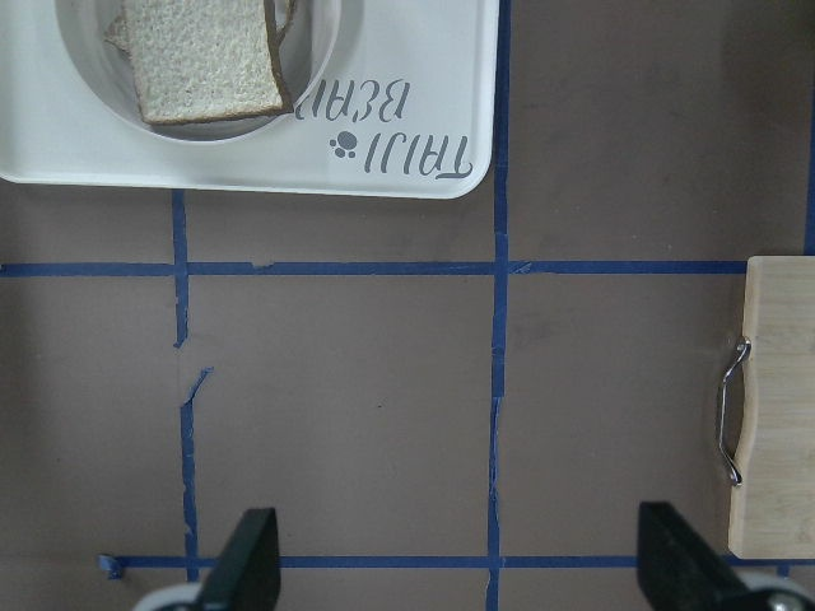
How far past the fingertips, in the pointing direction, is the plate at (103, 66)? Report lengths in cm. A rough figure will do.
30 cm

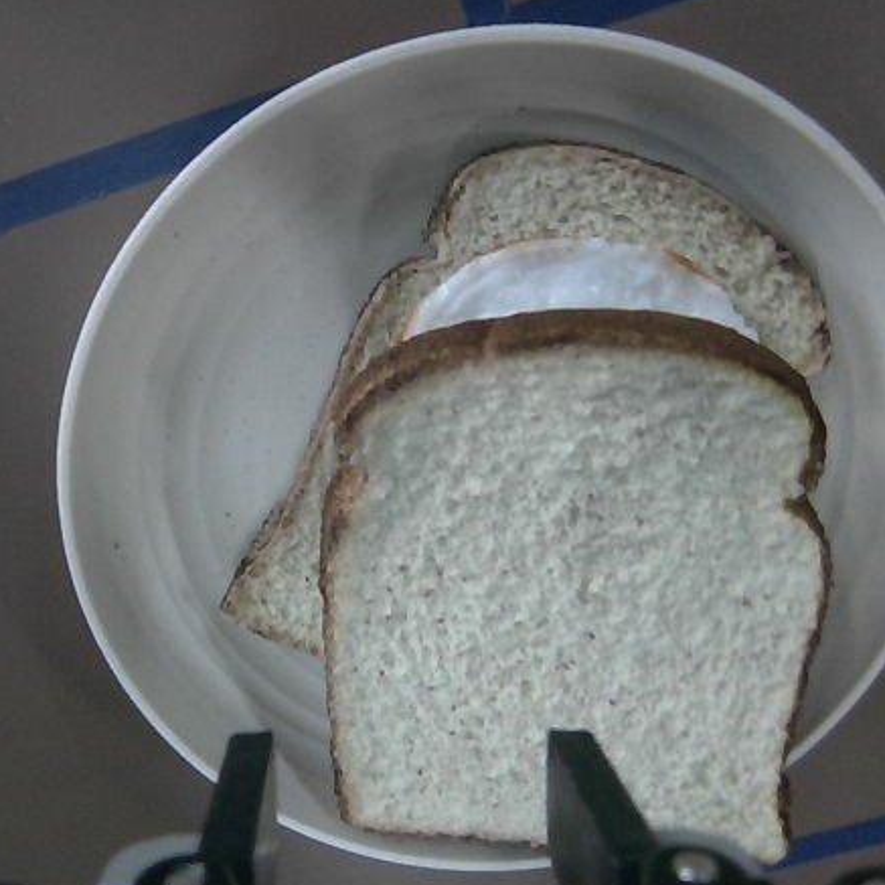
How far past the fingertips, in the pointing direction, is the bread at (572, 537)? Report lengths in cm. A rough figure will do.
4 cm

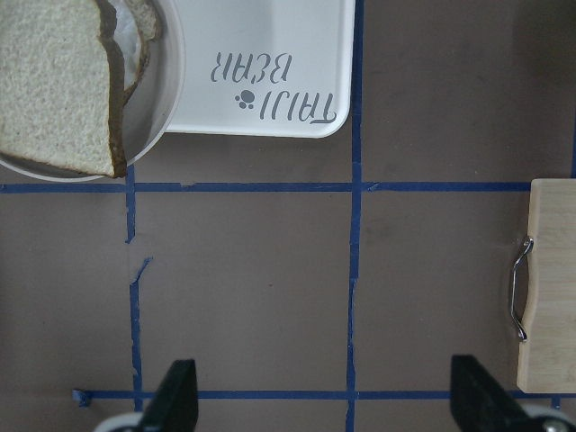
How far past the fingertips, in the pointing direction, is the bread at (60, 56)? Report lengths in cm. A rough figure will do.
14 cm

